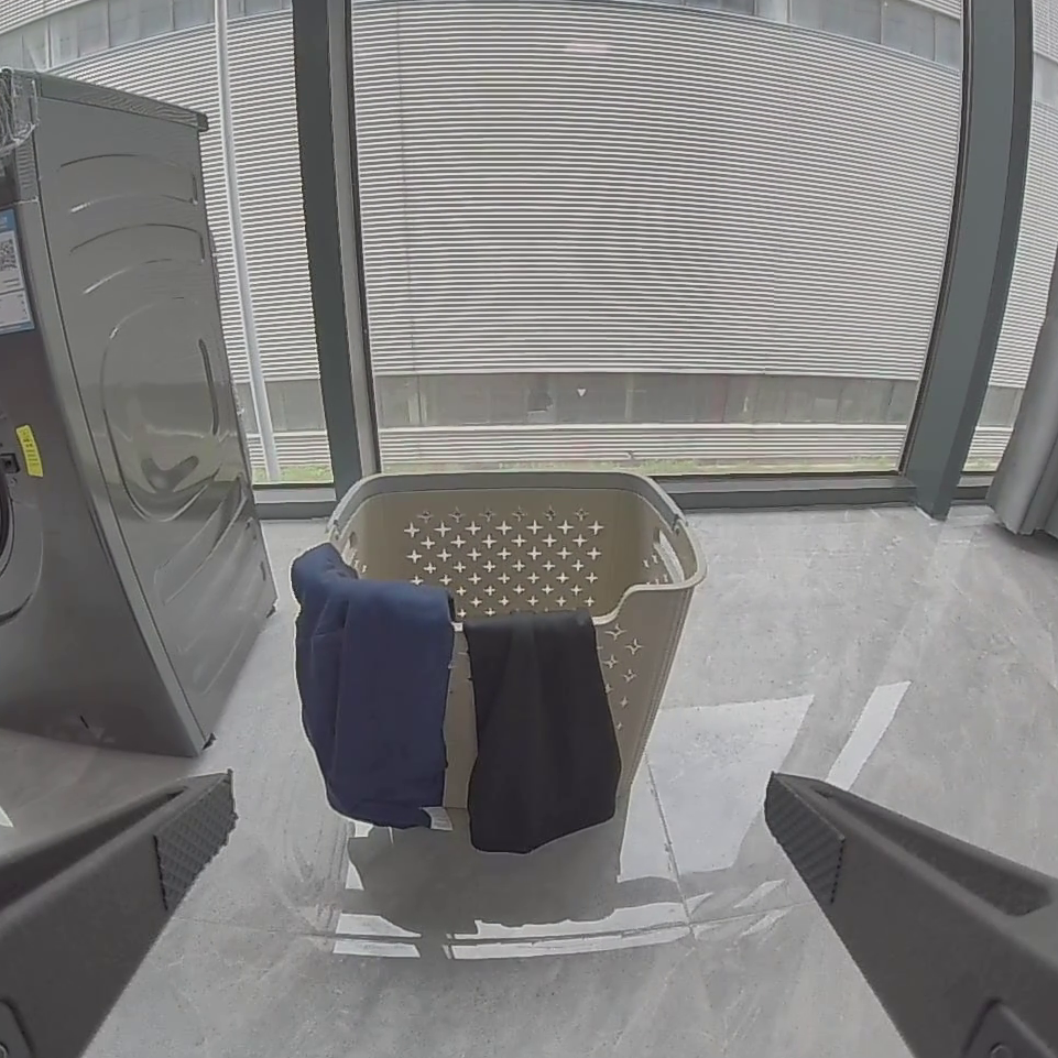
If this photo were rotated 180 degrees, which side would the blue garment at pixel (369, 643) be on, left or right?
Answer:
right
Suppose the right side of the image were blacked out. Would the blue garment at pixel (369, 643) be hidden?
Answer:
no
